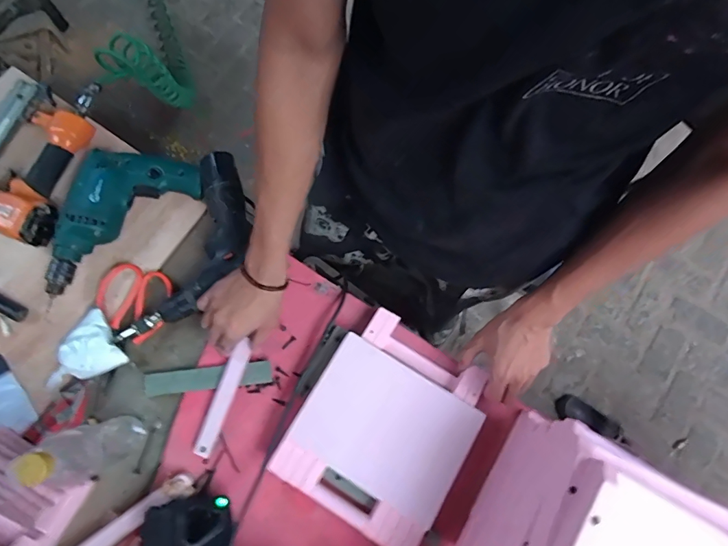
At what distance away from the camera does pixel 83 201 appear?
22.63 inches

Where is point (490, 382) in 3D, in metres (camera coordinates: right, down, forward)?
(0.167, 0.145, 0.594)

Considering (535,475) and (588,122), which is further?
(535,475)

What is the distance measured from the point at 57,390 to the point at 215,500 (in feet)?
0.840

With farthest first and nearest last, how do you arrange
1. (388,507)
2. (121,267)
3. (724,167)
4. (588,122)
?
1. (121,267)
2. (388,507)
3. (724,167)
4. (588,122)

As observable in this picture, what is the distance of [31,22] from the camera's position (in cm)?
129.7

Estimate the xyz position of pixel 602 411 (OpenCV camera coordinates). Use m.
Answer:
(0.676, 0.395, 1.281)

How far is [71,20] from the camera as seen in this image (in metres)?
1.411

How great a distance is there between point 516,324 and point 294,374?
0.979 ft

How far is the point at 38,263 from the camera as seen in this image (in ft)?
1.974

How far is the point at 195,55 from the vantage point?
57.86 inches

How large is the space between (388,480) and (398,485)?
0.015 metres

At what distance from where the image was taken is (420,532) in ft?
1.757

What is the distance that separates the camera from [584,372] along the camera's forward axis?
1333mm

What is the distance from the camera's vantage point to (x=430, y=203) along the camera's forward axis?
16.40 inches

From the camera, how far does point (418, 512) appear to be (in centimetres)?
54.1

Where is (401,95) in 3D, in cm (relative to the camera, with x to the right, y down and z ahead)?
(2.7, -13.3, 33.0)

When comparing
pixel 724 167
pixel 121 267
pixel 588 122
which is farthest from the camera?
pixel 121 267

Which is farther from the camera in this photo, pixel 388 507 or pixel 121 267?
pixel 121 267

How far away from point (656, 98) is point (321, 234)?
0.511 meters

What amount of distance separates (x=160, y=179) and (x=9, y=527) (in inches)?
16.89

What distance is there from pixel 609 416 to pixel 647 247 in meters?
1.043

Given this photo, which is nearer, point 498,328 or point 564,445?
point 564,445
